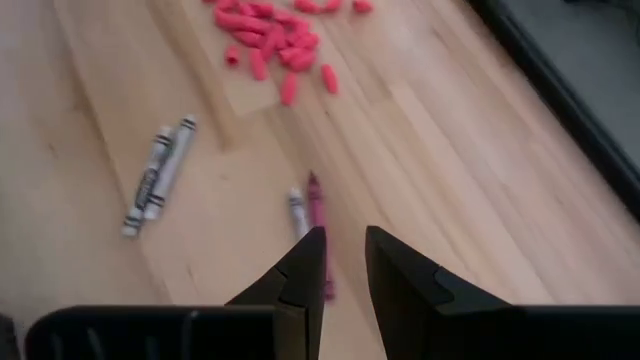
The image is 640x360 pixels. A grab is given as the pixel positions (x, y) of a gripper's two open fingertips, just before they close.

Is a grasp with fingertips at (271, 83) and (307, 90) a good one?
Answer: Yes

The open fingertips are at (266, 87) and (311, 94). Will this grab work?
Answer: Yes

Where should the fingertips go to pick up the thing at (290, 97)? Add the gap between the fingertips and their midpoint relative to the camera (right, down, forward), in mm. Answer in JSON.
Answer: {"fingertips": [[270, 87], [308, 93]], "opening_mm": 32, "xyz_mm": [-25, -77, 273]}

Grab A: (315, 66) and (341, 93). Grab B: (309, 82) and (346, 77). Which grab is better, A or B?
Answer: B

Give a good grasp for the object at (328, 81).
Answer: [[312, 84], [343, 76]]

